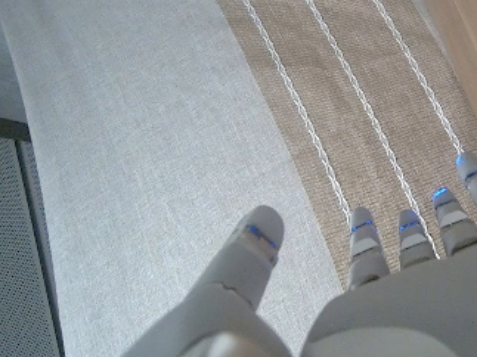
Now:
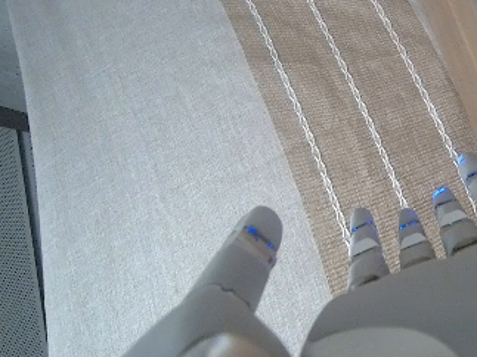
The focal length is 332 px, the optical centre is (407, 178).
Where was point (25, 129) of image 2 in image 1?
[26, 140]
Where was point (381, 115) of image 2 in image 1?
[387, 116]
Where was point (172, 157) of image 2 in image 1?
[178, 166]
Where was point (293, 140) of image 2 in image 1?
[299, 145]
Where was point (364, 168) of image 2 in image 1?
[372, 170]
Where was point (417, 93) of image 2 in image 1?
[422, 92]
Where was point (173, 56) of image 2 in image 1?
[173, 63]
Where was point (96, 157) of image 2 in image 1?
[101, 168]
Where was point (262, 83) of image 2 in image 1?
[265, 87]
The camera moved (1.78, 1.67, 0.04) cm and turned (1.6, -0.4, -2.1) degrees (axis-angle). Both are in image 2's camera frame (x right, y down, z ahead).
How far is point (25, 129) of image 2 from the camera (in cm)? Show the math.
Match in image 1: (26, 140)
Lens distortion: small
Corrected for the turn = (26, 140) rotated by (-1.6, 0.4, 2.1) degrees = (34, 136)
Disparity in x = 34 - 25 = 9 px, too small to triangulate
Depth ≈ 112.6 cm
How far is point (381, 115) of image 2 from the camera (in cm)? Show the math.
Match in image 1: (387, 116)
Lens distortion: small, but non-square pixels can throw off triangulation
Depth ≈ 56.5 cm
